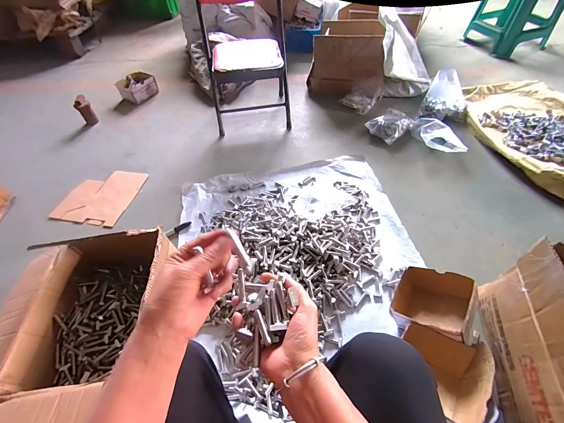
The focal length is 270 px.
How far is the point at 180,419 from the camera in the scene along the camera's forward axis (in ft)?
0.838

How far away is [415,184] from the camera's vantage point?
1010 mm

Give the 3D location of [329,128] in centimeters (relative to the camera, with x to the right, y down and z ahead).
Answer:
(21.2, -37.1, 119.2)

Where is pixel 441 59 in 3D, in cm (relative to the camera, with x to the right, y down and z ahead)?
(91.8, -87.4, 154.1)

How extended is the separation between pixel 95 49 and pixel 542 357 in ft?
9.267

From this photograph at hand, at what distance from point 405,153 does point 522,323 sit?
0.704 meters

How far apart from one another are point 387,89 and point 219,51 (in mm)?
804

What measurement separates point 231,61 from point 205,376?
111.8 cm

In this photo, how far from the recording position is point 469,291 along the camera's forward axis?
56.5 cm

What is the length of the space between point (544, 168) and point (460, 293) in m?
0.636

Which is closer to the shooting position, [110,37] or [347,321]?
[347,321]

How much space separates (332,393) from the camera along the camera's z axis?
0.868 feet

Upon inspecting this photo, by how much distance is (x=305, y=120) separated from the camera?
1.241 m

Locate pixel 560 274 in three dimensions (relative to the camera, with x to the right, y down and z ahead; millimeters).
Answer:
(468, 106, 450)

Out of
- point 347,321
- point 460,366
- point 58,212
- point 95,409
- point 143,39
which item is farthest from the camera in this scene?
point 143,39

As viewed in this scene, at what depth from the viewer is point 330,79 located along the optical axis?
4.270 ft

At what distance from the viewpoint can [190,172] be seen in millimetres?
1073

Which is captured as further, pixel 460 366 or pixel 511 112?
pixel 511 112

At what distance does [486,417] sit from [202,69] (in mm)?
1683

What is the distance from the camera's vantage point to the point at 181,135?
1241 millimetres

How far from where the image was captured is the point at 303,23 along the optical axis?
5.553ft

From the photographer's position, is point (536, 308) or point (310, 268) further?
point (310, 268)

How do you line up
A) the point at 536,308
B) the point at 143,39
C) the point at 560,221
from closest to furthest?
the point at 536,308 → the point at 560,221 → the point at 143,39
